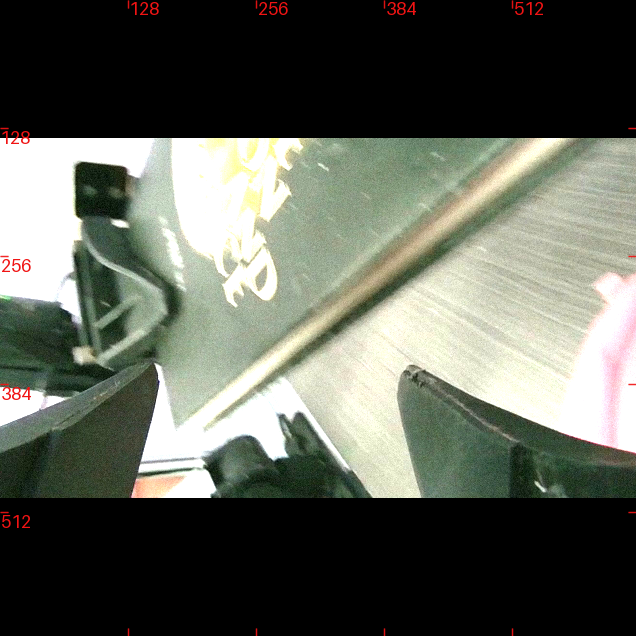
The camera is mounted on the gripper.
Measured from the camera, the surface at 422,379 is 0.129 meters away.
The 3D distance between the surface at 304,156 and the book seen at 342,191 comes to 0.019 meters.
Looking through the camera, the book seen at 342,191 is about 0.113 meters away.
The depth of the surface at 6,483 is 0.064 meters.
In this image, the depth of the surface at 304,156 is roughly 0.122 meters.
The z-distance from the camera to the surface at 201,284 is 0.180 meters.
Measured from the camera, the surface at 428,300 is 0.416 meters away.
